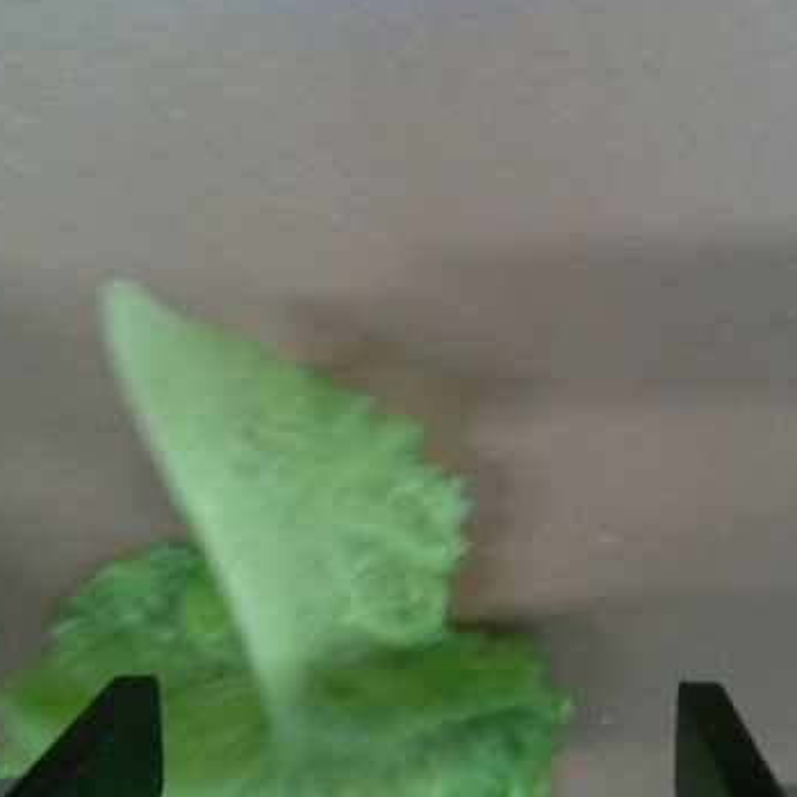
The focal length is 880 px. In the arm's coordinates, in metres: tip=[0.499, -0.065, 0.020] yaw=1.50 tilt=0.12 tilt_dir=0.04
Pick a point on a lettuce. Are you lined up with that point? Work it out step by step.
Lettuce: pixel (358, 743)
Where the gripper would land: (426, 702)
Offset right in the image ≈ -0.013 m
Offset up in the image ≈ -0.006 m
Image right, in the arm's axes = (cos(yaw), sin(yaw)) = (cos(1.50), sin(1.50)) = (0.071, 0.997)
Image up, in the arm's axes = (-sin(yaw), cos(yaw)) = (-0.997, 0.071)
Move = offset right × image right + offset up × image up = -0.013 × (0.071, 0.997) + (-0.006) × (-0.997, 0.071) = (0.005, -0.013) m
Target = tip + move = (0.499, -0.065) + (0.005, -0.013) = (0.504, -0.078) m
Distance to move = √(0.005² + (-0.013)²) = 0.014 m
Lined up (within 0.02 m)? 0.014 < 0.02, so yes
